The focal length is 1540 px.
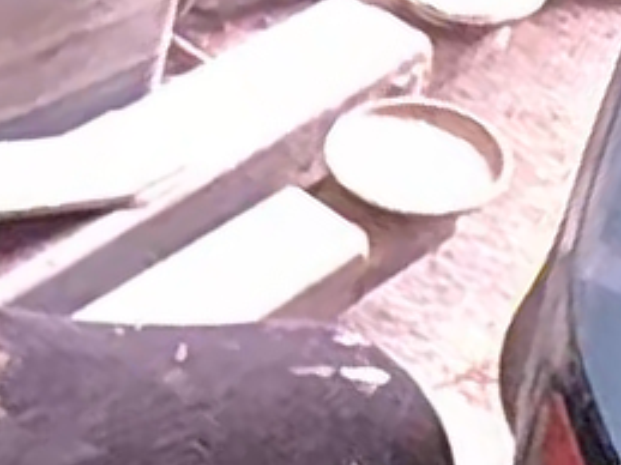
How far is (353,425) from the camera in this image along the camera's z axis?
23.89 inches

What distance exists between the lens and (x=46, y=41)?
3.353 feet

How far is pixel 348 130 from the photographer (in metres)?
1.108

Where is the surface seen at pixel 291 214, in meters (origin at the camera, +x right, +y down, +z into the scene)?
(-0.013, -0.012, 1.045)

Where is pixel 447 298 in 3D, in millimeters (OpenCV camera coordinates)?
(101, 49, 1139)

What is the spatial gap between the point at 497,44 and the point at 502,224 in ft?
0.588

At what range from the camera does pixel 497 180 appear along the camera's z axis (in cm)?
108.5

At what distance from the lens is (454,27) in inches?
50.35

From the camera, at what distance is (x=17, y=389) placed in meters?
0.578

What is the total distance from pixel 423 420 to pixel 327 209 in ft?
1.417

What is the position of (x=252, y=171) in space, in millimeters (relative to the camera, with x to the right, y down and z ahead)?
(-40, -43, 1082)

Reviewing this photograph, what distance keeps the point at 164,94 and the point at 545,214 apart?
0.327 m

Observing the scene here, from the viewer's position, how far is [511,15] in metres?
1.290

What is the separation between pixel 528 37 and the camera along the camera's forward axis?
1.387m

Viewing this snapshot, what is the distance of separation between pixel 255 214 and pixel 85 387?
0.465 m

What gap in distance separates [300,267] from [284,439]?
448 millimetres

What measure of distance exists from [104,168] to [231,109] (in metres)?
0.114

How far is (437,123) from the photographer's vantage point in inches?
44.12
